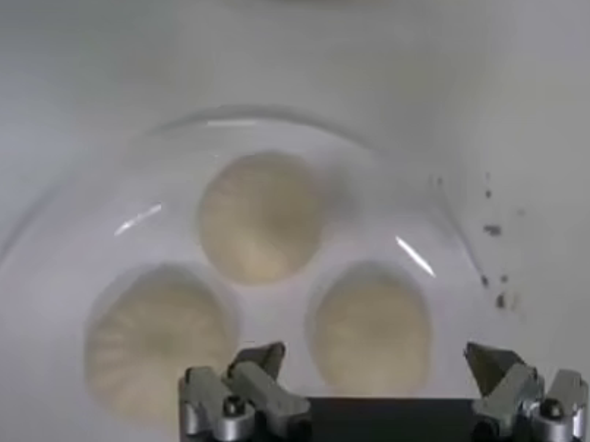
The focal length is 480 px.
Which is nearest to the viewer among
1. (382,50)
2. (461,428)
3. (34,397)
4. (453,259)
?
(461,428)

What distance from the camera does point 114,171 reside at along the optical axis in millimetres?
301

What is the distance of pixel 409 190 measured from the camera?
1.071 feet

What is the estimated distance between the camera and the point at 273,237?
31.7cm

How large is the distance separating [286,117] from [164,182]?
0.088 metres

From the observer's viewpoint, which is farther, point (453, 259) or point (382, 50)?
point (382, 50)

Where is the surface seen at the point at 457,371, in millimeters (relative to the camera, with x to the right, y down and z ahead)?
(110, 101, 310)

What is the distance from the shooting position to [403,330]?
313mm

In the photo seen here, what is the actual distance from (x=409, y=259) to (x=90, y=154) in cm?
21.8

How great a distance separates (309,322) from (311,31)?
20.9cm

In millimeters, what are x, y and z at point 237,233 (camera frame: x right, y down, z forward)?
(-36, 8, 315)

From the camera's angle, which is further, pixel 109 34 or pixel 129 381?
pixel 109 34

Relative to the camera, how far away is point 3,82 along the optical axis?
1.069 ft

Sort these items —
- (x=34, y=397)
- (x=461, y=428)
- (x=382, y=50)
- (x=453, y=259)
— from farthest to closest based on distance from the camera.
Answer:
(x=382, y=50)
(x=453, y=259)
(x=34, y=397)
(x=461, y=428)

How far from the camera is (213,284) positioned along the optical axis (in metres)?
0.309

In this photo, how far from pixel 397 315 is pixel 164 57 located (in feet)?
0.768

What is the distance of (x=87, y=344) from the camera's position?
29.2cm

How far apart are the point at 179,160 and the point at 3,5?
0.154 meters

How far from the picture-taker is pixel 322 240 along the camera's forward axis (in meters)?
0.321

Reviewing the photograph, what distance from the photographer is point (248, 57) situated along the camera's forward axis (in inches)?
13.60

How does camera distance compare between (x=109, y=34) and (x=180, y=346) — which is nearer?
(x=180, y=346)

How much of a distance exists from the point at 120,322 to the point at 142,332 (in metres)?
0.014

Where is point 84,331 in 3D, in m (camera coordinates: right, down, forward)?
(-0.121, 0.065, 0.292)
